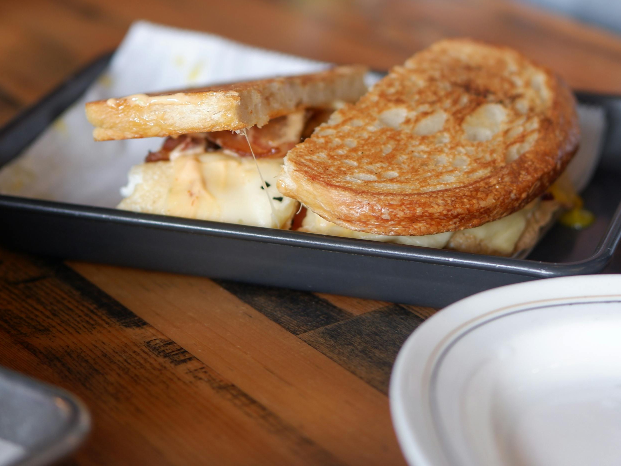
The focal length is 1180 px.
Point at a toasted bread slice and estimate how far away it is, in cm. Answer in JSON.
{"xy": [439, 143], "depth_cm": 43.8}
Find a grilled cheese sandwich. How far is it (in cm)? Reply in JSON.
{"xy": [365, 151], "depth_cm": 42.8}
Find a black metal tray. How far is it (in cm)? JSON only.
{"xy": [302, 251], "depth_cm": 39.8}
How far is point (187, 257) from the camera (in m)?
0.417
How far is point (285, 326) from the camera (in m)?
0.403
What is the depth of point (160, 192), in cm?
43.2
